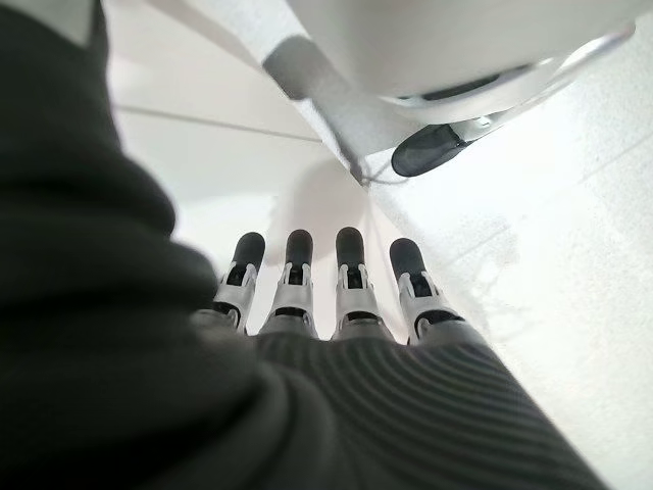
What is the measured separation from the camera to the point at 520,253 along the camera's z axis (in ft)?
1.602

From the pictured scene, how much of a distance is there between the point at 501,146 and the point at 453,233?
14.9cm

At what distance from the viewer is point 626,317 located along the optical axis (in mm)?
453

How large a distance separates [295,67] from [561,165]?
451 mm

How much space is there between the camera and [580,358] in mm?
485

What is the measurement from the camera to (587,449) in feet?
1.612

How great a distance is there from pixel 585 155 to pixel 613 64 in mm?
122

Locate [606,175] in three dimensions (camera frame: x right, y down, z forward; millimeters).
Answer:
(440, -102, 428)

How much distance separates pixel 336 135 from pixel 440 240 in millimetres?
261

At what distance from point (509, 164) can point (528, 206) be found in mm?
72

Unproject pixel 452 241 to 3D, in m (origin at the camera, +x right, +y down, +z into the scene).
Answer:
(0.261, -0.009, 0.520)

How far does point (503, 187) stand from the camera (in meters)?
0.478

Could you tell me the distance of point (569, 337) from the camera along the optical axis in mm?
486

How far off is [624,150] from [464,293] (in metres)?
0.297

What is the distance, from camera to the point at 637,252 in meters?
0.434

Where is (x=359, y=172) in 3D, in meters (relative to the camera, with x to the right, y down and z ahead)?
(0.107, -0.134, 0.547)

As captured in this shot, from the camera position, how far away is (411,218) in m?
0.534

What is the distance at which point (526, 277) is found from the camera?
49.2cm
